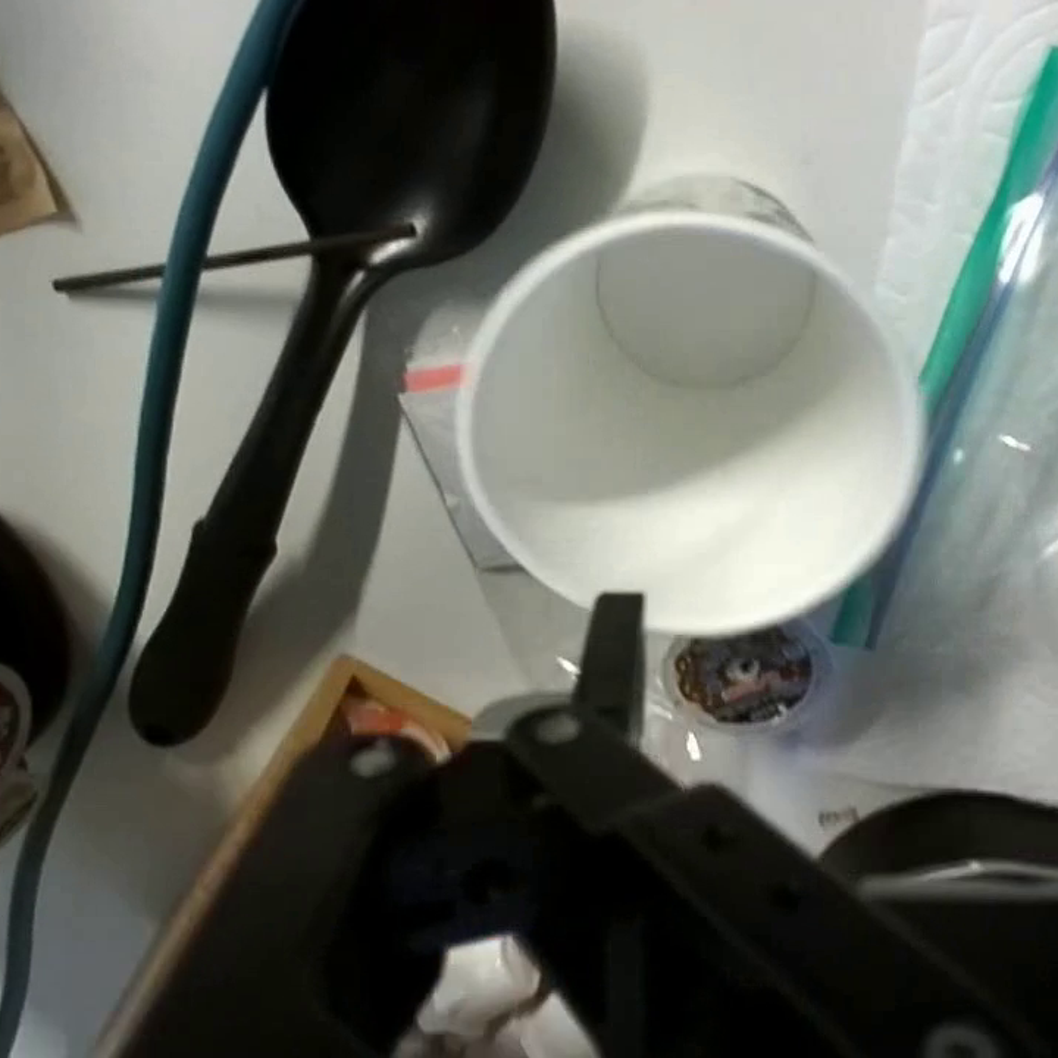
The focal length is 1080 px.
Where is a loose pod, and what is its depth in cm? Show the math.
Position in the image: (747, 678)
Edges: (668, 695), (830, 669)
Size in the image = sqrt((830 - 668)^2 + (695 - 669)^2) = 164 px
True size ≈ 4.8 cm
Distance = focal length * true size / size in the image = 1080 * 4.8 / 164 = 31.6 cm
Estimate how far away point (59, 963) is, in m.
0.452
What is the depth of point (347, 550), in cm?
35.1
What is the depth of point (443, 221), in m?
0.277
